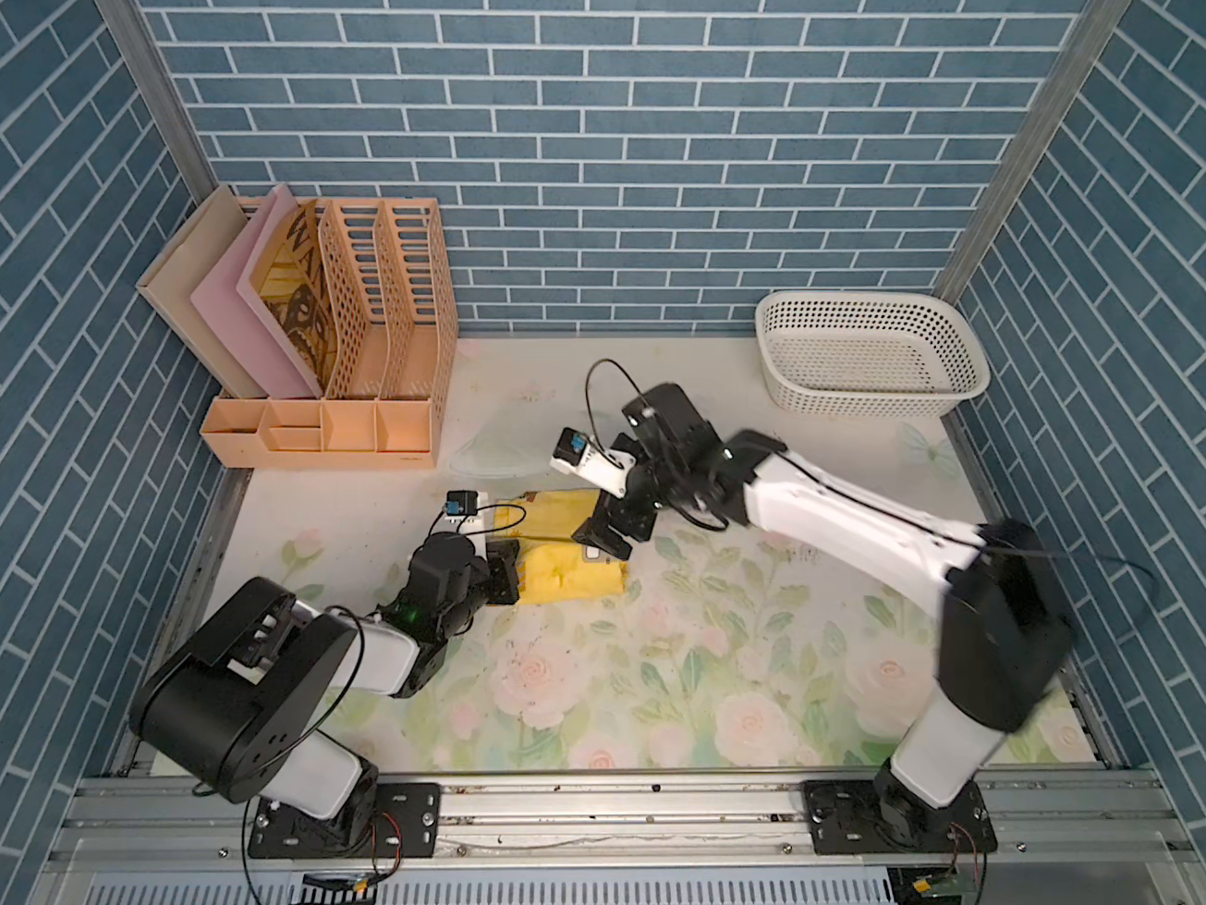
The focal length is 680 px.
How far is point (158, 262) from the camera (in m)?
0.901
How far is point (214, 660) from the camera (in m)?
0.465
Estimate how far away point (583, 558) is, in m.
0.885
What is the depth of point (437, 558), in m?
0.717
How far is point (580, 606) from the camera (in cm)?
91.4
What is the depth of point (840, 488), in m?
0.562
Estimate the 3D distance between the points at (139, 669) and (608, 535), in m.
0.651
